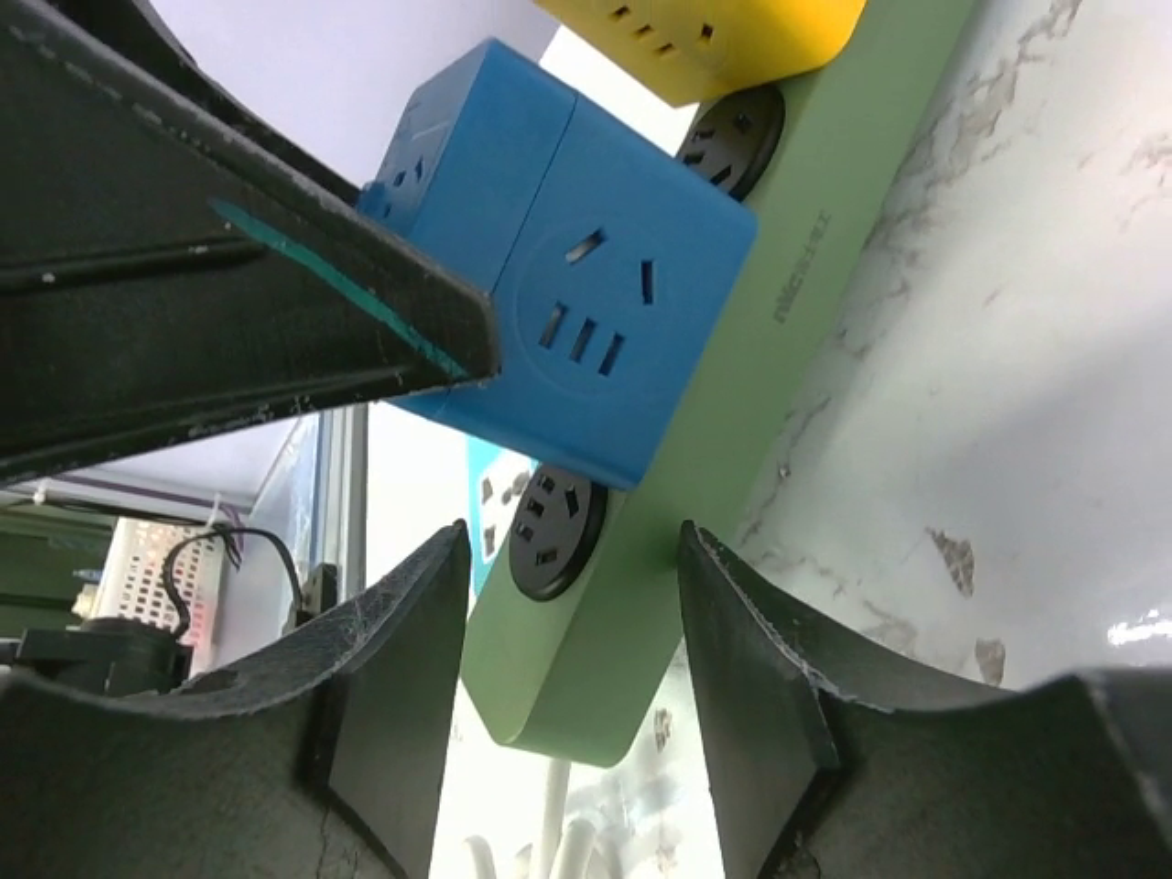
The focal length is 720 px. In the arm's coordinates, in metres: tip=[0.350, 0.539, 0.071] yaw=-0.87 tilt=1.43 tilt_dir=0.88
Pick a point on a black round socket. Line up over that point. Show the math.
Black round socket: pixel (559, 517)
Going straight down, the gripper lands at: (573, 541)
Gap right in the picture ~ -0.005 m
Gap up in the picture ~ 0.007 m
Picture right, in the arm's axes = (cos(yaw), sin(yaw)) = (cos(-0.87), sin(-0.87)) = (0.645, -0.764)
Picture up, in the arm's axes = (-sin(yaw), cos(yaw)) = (0.764, 0.645)
Move = gap right * picture right + gap up * picture up = -0.005 * (0.645, -0.764) + 0.007 * (0.764, 0.645) = (0.002, 0.008) m
Goal = tip + move = (0.350, 0.539) + (0.002, 0.008) = (0.352, 0.547) m
Distance to move = sqrt(0.002**2 + 0.008**2) = 0.008 m
Lined up to begin with (within 0.02 m)? 0.008 < 0.02, so yes
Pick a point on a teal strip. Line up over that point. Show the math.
Teal strip: pixel (259, 229)
Going straight down, the gripper lands at: (573, 541)
Gap right in the picture ~ 0.030 m, after correcting for the viewing angle (in raw pixels, the point is left of the landing spot)
Gap up in the picture ~ 0.018 m
Picture right, in the arm's axes = (cos(yaw), sin(yaw)) = (cos(-0.87), sin(-0.87)) = (0.645, -0.764)
Picture up, in the arm's axes = (-sin(yaw), cos(yaw)) = (0.764, 0.645)
Move = gap right * picture right + gap up * picture up = 0.030 * (0.645, -0.764) + 0.018 * (0.764, 0.645) = (0.033, -0.011) m
Goal = tip + move = (0.350, 0.539) + (0.033, -0.011) = (0.383, 0.528) m
Distance to move = sqrt(0.033**2 + (-0.011)**2) = 0.035 m
Lined up to begin with (within 0.02 m)? 0.035 >= 0.02, so no
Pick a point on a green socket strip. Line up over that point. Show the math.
Green socket strip: pixel (563, 672)
Going straight down, the gripper lands at: (573, 541)
Gap right in the picture ~ -0.011 m
Gap up in the picture ~ -0.025 m
Picture right, in the arm's axes = (cos(yaw), sin(yaw)) = (cos(-0.87), sin(-0.87)) = (0.645, -0.764)
Picture up, in the arm's axes = (-sin(yaw), cos(yaw)) = (0.764, 0.645)
Move = gap right * picture right + gap up * picture up = -0.011 * (0.645, -0.764) + (-0.025) * (0.764, 0.645) = (-0.026, -0.008) m
Goal = tip + move = (0.350, 0.539) + (-0.026, -0.008) = (0.324, 0.531) m
Distance to move = sqrt((-0.026)**2 + (-0.008)**2) = 0.027 m
Lined up to begin with (within 0.02 m)? 0.027 >= 0.02, so no
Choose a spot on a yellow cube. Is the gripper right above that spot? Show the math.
Yellow cube: pixel (693, 50)
Going straight down, the gripper lands at: (573, 541)
Gap right in the picture ~ 0.051 m
Gap up in the picture ~ 0.094 m
Picture right, in the arm's axes = (cos(yaw), sin(yaw)) = (cos(-0.87), sin(-0.87)) = (0.645, -0.764)
Picture up, in the arm's axes = (-sin(yaw), cos(yaw)) = (0.764, 0.645)
Move = gap right * picture right + gap up * picture up = 0.051 * (0.645, -0.764) + 0.094 * (0.764, 0.645) = (0.105, 0.022) m
Goal = tip + move = (0.350, 0.539) + (0.105, 0.022) = (0.455, 0.561) m
Distance to move = sqrt(0.105**2 + 0.022**2) = 0.107 m
Lined up (within 0.02 m)? 0.107 >= 0.02, so no
